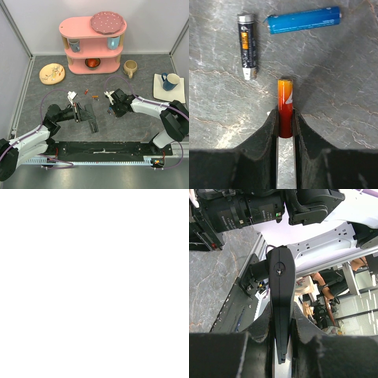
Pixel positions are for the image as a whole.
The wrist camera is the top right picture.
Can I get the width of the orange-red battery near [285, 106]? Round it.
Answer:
about 1 centimeter
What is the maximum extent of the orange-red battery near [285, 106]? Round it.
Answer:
about 4 centimeters
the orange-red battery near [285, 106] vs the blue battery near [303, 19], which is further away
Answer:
the orange-red battery
